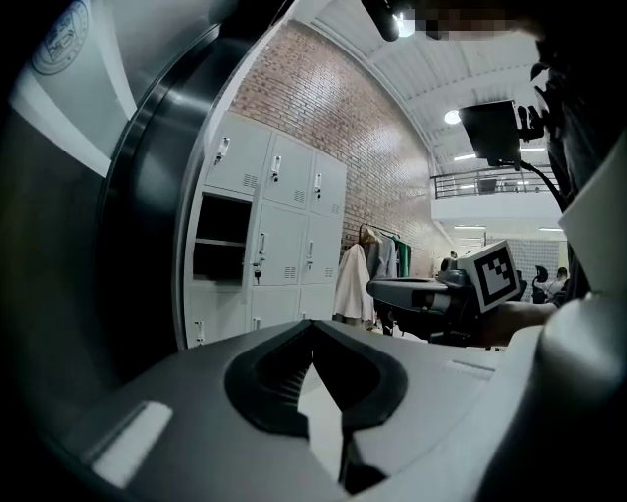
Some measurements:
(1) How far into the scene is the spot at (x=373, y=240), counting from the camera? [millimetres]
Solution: 1653 millimetres.
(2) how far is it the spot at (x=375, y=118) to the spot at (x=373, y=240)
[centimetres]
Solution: 294.9 centimetres.
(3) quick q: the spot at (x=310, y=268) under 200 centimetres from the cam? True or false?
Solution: True.
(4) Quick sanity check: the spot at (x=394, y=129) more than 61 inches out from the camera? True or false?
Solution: True.
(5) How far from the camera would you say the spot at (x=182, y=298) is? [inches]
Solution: 21.3 inches.
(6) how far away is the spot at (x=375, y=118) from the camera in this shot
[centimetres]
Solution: 245.8 centimetres.
